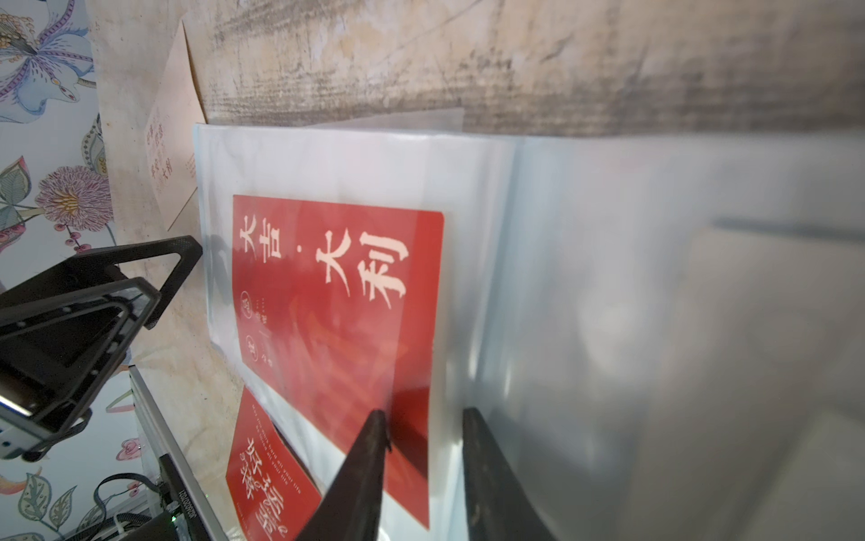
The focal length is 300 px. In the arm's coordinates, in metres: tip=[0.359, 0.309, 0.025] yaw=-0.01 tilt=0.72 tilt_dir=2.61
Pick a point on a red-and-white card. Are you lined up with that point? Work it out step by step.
Red-and-white card: at (334, 269)
Going straight down, the gripper lands at: (424, 431)
Error right in the picture ~ -0.036 m
Error up in the picture ~ 0.046 m
Picture right, in the arm's axes = (cos(yaw), sin(yaw)) = (cos(-0.01), sin(-0.01)) = (1.000, -0.010)
Picture up, in the arm's axes = (-sin(yaw), cos(yaw)) = (0.010, 1.000)
Move = error right * picture right + error up * picture up = -0.036 * (1.000, -0.010) + 0.046 * (0.010, 1.000) = (-0.036, 0.046) m
Target = tip + move = (0.359, 0.309) + (-0.036, 0.046) = (0.323, 0.355) m
Length of the move = sqrt((-0.036)**2 + 0.046**2) = 0.058 m
Lined up (within 0.02 m)? 0.058 >= 0.02, so no
